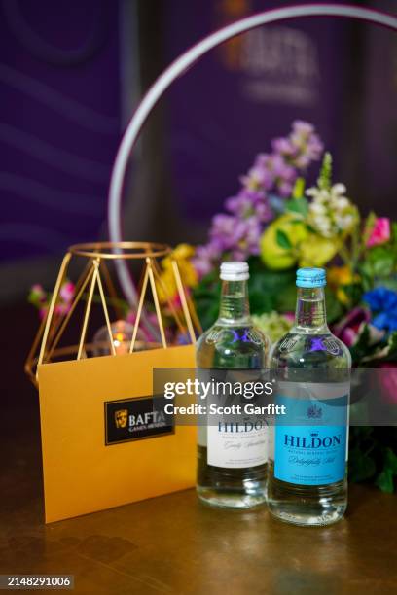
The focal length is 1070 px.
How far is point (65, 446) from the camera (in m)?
1.146
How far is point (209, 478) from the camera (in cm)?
118.7
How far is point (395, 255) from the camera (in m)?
1.362
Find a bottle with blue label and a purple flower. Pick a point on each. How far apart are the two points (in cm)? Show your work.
Bottle with blue label: at (309, 414), depth ~ 110.8 cm
Purple flower: at (259, 196), depth ~ 152.6 cm
Offset in the image plane ~ 26.8 cm
Depth offset = 152.6 - 110.8 = 41.8 cm
Distance = sqrt(offset in the image plane**2 + depth offset**2) = sqrt(26.8**2 + 41.8**2) = 49.7 cm
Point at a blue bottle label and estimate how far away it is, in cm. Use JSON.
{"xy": [310, 440], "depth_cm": 110.7}
